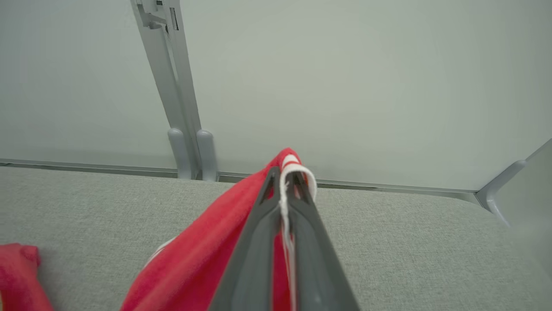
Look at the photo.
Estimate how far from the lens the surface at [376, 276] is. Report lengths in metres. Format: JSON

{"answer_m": 0.220}

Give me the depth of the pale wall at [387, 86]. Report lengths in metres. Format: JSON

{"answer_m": 0.451}

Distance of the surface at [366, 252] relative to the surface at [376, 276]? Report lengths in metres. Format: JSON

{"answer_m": 0.026}

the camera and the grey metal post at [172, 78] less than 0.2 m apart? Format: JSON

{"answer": false}

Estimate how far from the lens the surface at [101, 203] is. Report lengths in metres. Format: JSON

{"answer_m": 0.245}

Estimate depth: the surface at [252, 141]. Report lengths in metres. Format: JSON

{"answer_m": 0.563}

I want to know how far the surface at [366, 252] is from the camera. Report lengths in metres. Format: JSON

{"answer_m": 0.239}

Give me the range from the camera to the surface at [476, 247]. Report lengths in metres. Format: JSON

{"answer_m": 0.266}

